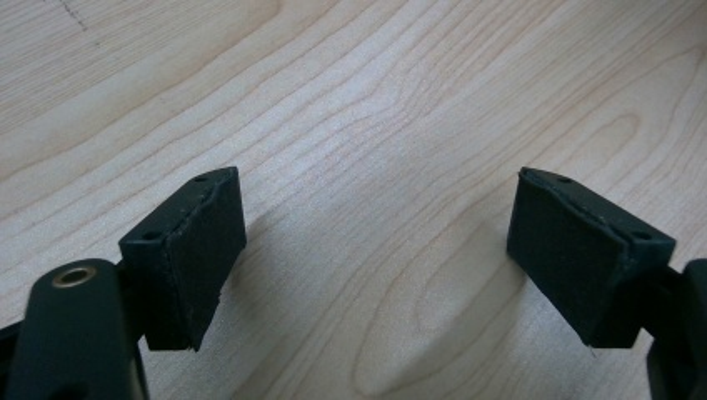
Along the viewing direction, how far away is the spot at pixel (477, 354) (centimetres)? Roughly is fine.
That's 9cm.
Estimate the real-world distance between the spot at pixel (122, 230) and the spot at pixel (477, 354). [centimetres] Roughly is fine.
That's roughly 11cm.
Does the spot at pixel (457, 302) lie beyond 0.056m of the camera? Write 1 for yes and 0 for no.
1
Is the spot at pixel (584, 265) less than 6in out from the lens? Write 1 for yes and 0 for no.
1
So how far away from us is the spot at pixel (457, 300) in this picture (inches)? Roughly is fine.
The spot at pixel (457, 300) sits about 4in away.
